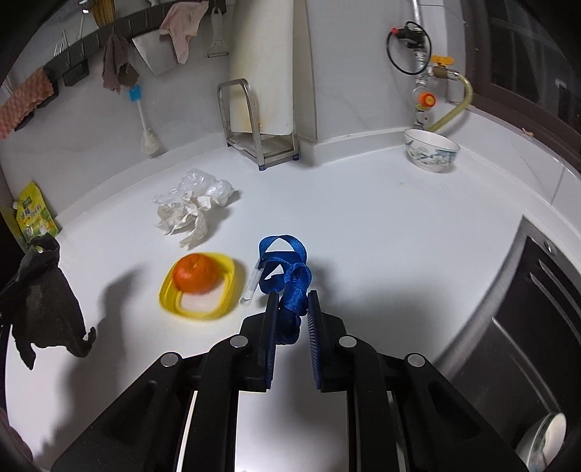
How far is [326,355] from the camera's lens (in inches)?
2.85

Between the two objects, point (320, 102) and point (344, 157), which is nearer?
point (320, 102)

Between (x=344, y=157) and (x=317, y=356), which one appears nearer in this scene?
(x=317, y=356)

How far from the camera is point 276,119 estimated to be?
0.917ft

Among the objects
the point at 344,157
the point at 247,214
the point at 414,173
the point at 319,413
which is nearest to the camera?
the point at 319,413

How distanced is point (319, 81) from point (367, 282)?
313 millimetres

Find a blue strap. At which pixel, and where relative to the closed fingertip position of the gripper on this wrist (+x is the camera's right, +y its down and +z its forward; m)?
(290, 269), offset (-0.002, -0.024, 0.000)

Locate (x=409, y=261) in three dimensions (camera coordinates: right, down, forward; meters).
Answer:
(0.119, 0.014, 0.205)

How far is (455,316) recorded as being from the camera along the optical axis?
0.503 ft

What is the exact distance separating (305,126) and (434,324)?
0.357 m

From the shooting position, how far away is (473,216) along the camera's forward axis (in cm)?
24.8

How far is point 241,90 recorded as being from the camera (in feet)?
1.086

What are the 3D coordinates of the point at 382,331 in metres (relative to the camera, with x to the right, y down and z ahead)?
(0.072, 0.066, 0.158)

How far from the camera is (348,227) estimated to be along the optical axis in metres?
0.250

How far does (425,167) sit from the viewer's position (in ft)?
1.126

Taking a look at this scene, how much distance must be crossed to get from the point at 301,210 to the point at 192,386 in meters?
0.243

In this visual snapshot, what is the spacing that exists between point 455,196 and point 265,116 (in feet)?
1.078

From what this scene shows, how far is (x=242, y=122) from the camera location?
38.5 centimetres
